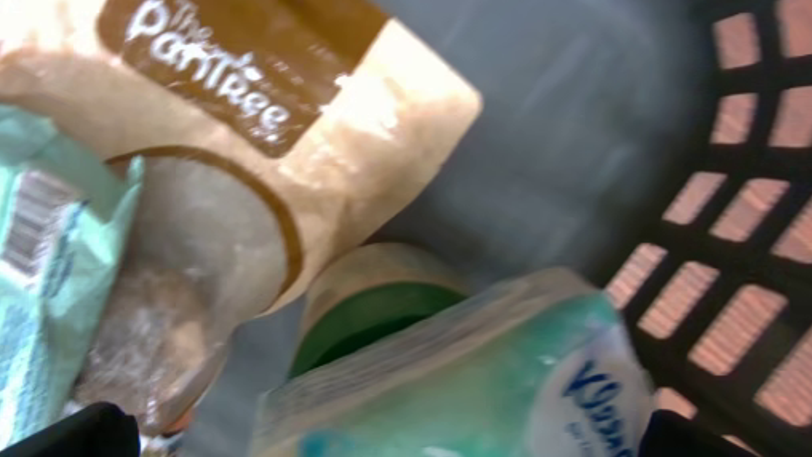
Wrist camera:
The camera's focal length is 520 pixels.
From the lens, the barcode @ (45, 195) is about 12.8 cm away.
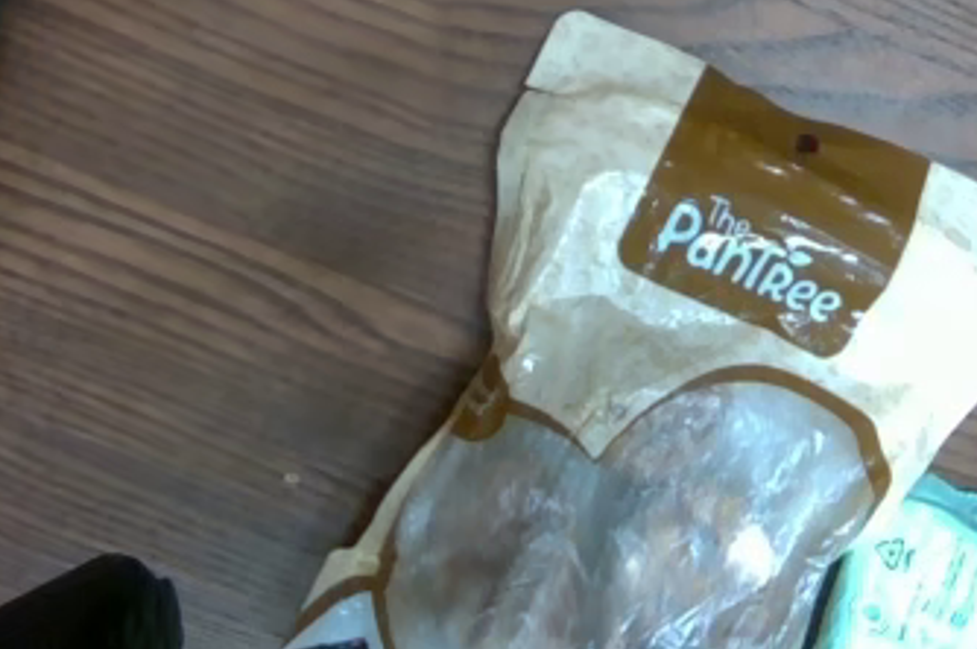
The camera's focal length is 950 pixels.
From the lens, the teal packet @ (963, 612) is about 27.0 cm away.
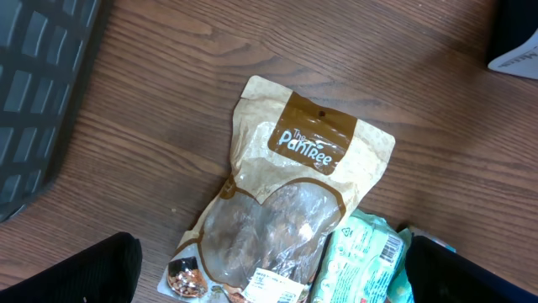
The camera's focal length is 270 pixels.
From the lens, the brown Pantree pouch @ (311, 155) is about 25.2 cm away.
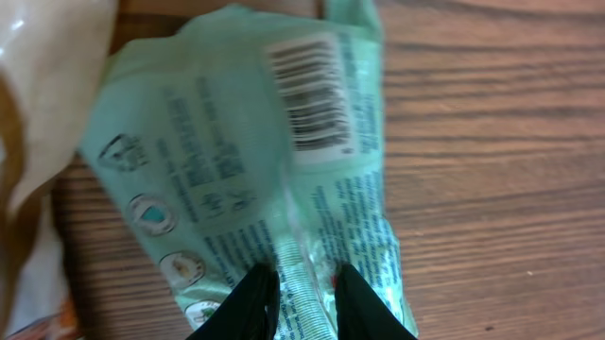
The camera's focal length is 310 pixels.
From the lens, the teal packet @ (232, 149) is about 9.1 cm away.
